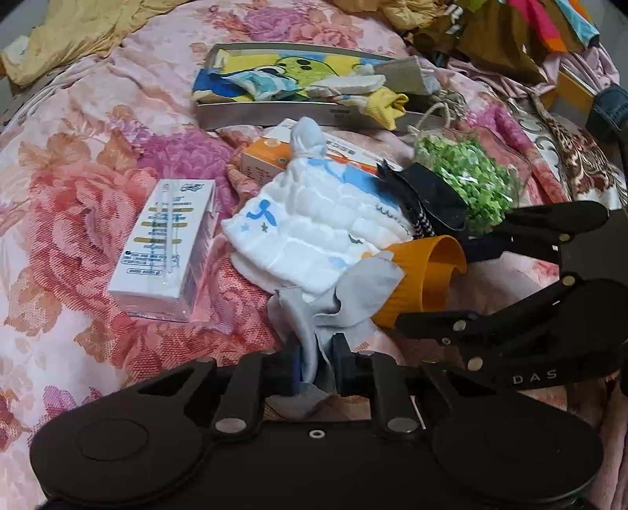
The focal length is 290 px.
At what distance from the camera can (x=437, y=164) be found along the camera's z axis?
264 millimetres

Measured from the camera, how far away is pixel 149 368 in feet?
0.45

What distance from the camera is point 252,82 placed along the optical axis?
32.5 cm

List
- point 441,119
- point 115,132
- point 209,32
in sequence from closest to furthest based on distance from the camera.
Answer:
point 115,132
point 441,119
point 209,32

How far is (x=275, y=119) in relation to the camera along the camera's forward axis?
30.6cm

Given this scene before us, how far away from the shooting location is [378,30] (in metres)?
0.50

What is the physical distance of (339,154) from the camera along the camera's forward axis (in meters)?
0.25

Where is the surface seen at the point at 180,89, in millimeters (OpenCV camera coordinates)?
(-195, -261, 326)

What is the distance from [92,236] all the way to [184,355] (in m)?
0.11

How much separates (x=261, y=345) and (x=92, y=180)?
187 millimetres

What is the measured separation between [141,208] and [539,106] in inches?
25.38

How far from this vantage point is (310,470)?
0.156ft

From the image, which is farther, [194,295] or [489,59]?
[489,59]

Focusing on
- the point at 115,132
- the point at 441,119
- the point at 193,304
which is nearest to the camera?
the point at 193,304

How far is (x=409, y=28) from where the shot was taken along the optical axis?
49.4 cm

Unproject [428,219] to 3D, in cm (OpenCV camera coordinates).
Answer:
(8.3, -4.0, 20.9)

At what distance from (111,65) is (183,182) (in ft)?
1.08

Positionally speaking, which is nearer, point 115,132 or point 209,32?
point 115,132

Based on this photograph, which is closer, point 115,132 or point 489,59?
point 115,132

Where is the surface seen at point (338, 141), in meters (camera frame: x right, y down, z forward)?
(0.019, -0.122, 0.257)

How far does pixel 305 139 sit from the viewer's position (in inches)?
7.36

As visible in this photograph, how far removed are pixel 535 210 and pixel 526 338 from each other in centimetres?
11.4

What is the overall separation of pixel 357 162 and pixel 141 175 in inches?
7.51
